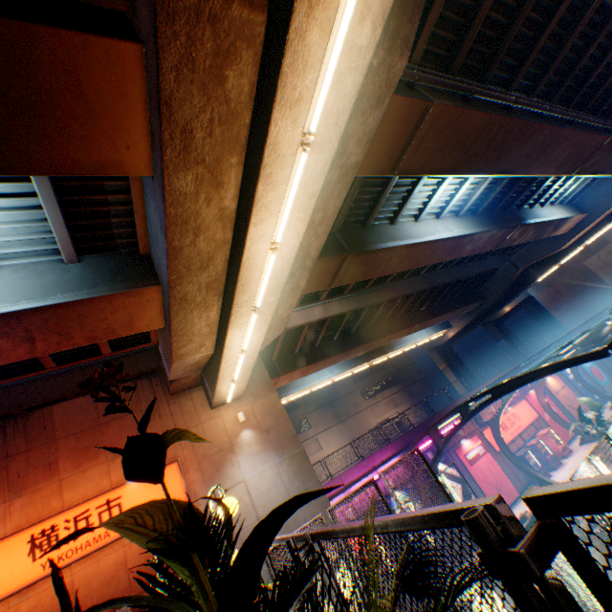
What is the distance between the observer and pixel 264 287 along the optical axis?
26.5ft

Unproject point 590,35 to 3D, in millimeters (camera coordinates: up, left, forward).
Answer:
(9987, -10517, 11312)

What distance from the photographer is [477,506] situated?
1.11 metres

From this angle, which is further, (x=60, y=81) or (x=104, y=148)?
(x=104, y=148)

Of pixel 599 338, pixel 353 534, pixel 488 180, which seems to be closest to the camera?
pixel 353 534

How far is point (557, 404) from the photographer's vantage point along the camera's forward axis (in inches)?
1089

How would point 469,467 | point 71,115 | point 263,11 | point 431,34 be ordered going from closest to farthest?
1. point 263,11
2. point 71,115
3. point 431,34
4. point 469,467

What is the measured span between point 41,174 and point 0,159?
1.64ft

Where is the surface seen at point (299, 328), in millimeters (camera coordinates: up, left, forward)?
(-1464, 405, 19938)

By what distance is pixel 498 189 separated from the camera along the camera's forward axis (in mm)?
16625

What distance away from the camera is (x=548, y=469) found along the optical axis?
22.4 m

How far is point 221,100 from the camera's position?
15.6 feet

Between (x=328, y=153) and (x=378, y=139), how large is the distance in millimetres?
3098

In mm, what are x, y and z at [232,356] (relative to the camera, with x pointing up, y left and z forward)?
(-1773, 2583, 10805)

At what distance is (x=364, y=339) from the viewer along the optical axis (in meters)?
24.4

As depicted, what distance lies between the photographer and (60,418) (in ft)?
40.5

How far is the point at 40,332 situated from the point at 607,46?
72.8 feet

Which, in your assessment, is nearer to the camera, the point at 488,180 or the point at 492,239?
the point at 488,180

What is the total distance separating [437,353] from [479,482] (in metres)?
21.4

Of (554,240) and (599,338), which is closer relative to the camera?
(554,240)

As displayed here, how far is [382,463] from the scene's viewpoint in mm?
19562

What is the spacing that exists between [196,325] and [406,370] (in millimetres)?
48050

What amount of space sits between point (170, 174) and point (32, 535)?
41.8ft
